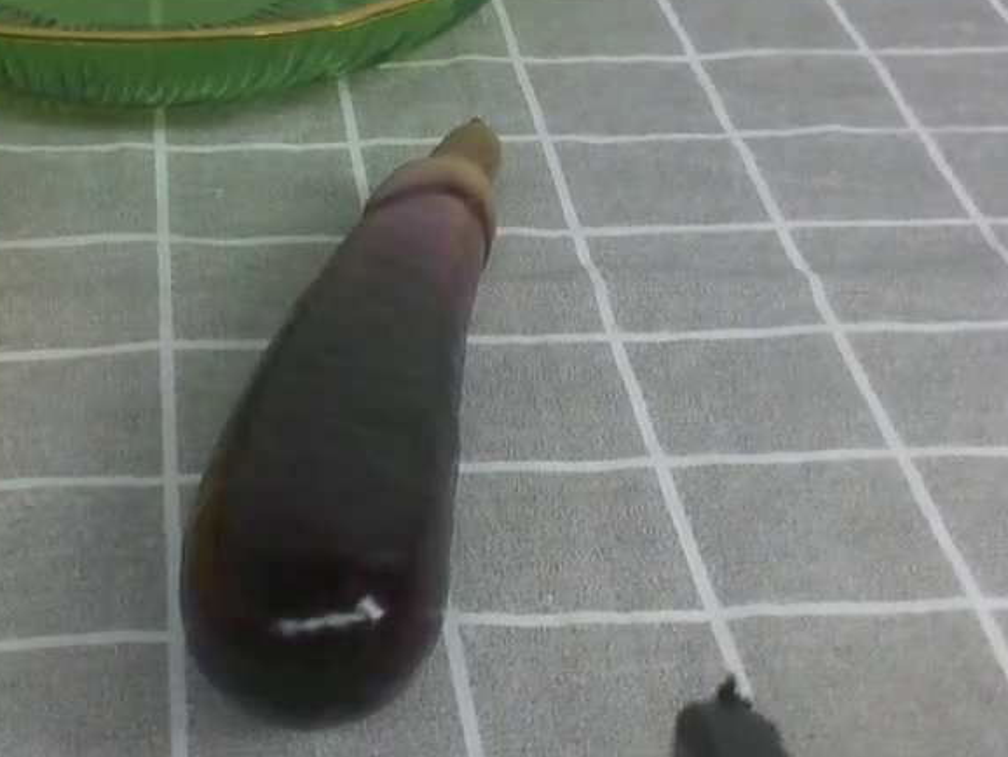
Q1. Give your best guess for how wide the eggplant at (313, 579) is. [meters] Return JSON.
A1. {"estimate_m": 0.038}

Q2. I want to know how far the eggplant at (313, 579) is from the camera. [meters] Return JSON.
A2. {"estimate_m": 0.232}

